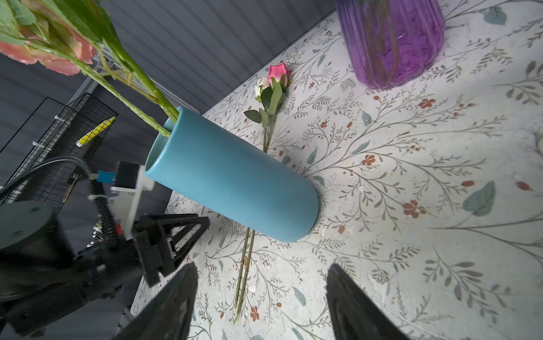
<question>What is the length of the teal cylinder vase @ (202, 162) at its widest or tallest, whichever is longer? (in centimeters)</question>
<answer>21.9 cm</answer>
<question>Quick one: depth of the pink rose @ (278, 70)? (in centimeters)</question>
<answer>45.1 cm</answer>
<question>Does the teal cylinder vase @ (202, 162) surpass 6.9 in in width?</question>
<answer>no</answer>
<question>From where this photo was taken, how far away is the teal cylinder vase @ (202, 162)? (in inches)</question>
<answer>6.7 in</answer>
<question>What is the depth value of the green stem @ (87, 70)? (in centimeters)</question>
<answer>18.3 cm</answer>
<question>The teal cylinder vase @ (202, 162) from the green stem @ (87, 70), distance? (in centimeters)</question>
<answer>14.2 cm</answer>
